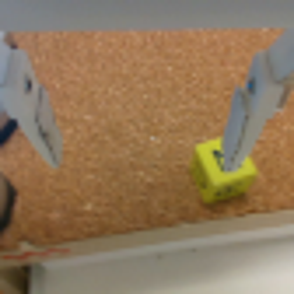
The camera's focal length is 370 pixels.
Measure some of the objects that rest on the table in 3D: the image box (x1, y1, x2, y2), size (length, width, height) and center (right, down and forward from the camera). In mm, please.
yellow cube: [192, 140, 256, 203], [36, 36, 33], [55, 18, 277] mm

